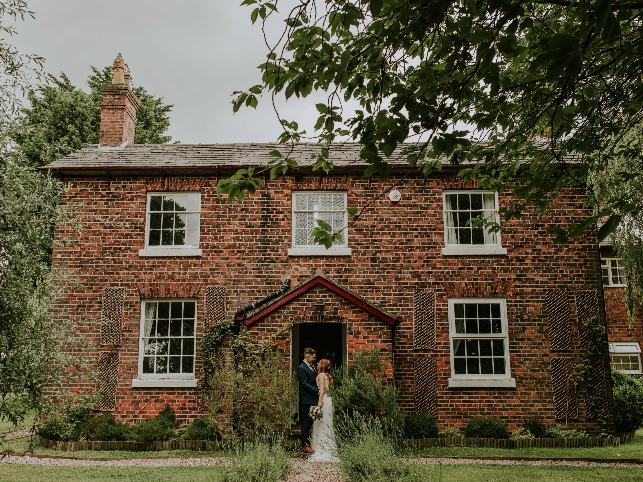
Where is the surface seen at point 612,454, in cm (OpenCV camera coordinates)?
(603, 443, 1074)

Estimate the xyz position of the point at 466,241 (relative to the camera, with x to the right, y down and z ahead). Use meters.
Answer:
(3.75, 0.01, 13.33)

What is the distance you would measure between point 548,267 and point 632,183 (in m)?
4.00

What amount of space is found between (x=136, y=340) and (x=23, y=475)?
4.34 meters

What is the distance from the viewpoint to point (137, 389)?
12.3 meters

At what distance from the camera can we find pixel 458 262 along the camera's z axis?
514 inches

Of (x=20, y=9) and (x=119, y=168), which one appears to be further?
(x=119, y=168)

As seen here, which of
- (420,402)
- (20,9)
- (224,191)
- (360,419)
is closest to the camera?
(224,191)

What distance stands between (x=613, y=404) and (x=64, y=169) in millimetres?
14883

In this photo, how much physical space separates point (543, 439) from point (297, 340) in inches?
245

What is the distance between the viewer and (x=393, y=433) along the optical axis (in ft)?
30.1

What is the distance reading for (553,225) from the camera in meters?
13.5

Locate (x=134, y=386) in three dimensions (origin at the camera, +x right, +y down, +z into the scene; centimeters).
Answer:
(-447, 349, 1227)

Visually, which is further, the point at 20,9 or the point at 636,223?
the point at 636,223

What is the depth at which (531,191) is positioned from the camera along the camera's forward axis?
6.98 metres

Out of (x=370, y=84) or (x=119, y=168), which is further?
(x=119, y=168)

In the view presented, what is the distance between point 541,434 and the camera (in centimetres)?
1191

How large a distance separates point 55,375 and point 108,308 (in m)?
7.04

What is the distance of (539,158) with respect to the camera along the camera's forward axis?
652 centimetres

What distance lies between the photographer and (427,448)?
1089cm

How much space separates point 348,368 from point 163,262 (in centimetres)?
540

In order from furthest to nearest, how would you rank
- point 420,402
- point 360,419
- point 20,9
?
point 420,402
point 360,419
point 20,9

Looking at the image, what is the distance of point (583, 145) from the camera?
633 cm
